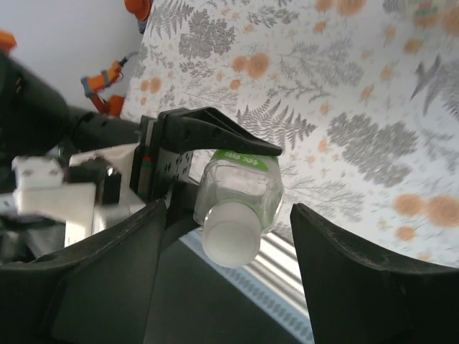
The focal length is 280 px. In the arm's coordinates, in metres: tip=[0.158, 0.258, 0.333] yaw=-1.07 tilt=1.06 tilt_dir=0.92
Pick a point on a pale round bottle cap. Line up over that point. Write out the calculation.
Pale round bottle cap: pixel (232, 228)
Where the gripper would land: (232, 206)
Offset right in the picture ≈ 0.004 m
Offset up in the picture ≈ -0.011 m
Picture right, in the arm's axes = (cos(yaw), sin(yaw)) = (cos(-1.07), sin(-1.07)) = (0.480, -0.877)
Picture up, in the arm's axes = (-sin(yaw), cos(yaw)) = (0.877, 0.480)
Move = offset right × picture right + offset up × picture up = 0.004 × (0.480, -0.877) + (-0.011) × (0.877, 0.480) = (-0.008, -0.009) m
New position = tip + move = (0.158, 0.258) + (-0.008, -0.009) = (0.150, 0.249) m
Distance to move = √((-0.008)² + (-0.009)²) = 0.012 m
Lined up before moving (within 0.02 m)? 0.012 < 0.02, so yes
